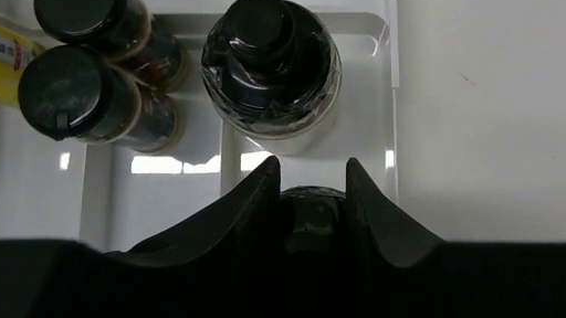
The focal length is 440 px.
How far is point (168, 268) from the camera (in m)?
0.05
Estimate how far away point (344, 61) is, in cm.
29.6
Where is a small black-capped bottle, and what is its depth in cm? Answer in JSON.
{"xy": [271, 65], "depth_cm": 16.1}
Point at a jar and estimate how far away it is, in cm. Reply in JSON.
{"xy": [84, 2], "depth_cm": 18.9}
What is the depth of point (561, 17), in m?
0.31
